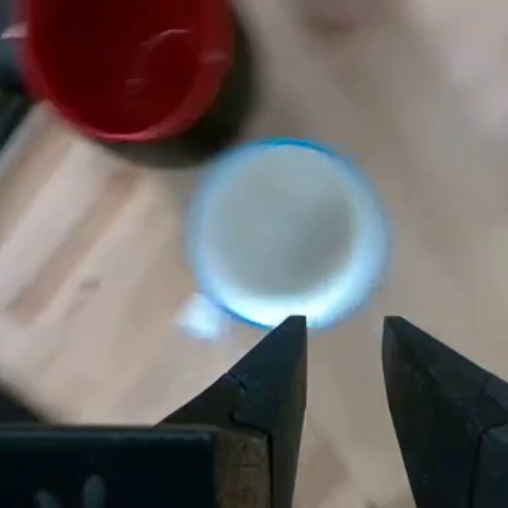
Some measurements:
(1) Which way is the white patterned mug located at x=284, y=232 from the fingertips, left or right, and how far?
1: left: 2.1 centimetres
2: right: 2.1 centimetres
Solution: 1
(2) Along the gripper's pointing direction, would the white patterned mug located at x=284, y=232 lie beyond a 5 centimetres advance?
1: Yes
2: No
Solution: 1
